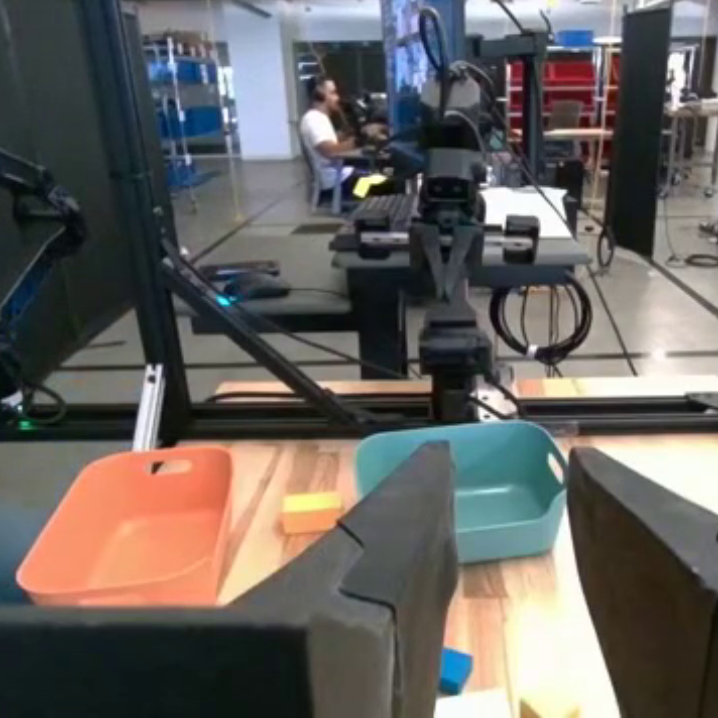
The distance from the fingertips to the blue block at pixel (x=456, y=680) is 438 mm.
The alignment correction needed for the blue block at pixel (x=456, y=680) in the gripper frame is 8 mm left and 341 mm down.
